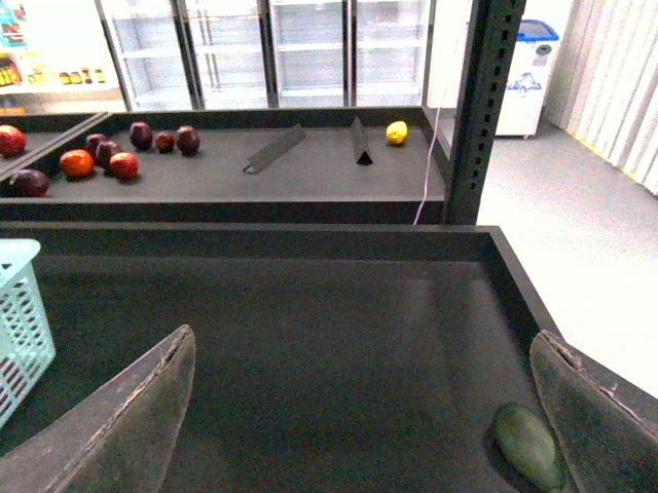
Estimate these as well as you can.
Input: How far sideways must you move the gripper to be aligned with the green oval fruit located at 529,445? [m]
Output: 0.211 metres right
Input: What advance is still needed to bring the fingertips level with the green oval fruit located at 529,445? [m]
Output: 0.204 metres
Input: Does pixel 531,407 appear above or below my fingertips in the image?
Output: below
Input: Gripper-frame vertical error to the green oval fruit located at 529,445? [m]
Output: 0.337 metres down
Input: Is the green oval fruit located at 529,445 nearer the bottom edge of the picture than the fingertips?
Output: yes
